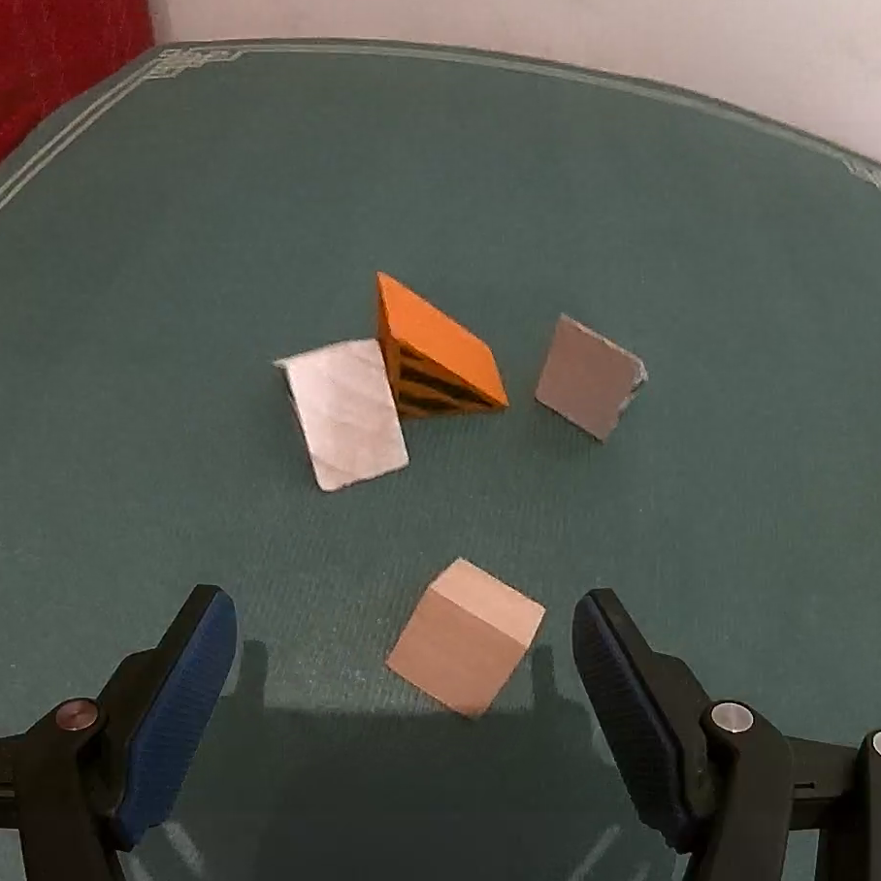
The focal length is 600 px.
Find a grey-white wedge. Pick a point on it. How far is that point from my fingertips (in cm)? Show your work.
Where the fingertips would meet: at (398, 592), depth ~ 13.1 cm
Grey-white wedge: at (586, 379), depth ~ 18.0 cm
Ahead = object depth - fingertip depth = 18.0 - 13.1 = 4.9 cm
Right of the fingertips ~ 5.8 cm
Down from the fingertips ~ -5.3 cm
Total distance = sqrt(ahead**2 + right**2 + down**2) = sqrt(4.9**2 + 5.8**2 + (-5.3)**2) = 9.3 cm
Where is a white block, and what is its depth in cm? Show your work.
Location: (346, 416)
Edges: (324, 346), (365, 480)
Size in the image = sqrt((365 - 324)**2 + (480 - 346)**2) = 140 px
Real size ~ 4.1 cm
Depth = focal length * real size / size in the image = 600 * 4.1 / 140 = 17.6 cm
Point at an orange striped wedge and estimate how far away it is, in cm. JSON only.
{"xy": [434, 363], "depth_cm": 17.4}
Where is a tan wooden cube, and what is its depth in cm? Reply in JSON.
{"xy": [465, 649], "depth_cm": 13.5}
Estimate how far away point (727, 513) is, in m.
0.173
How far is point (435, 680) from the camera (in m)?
0.138
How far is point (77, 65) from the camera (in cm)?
36.2
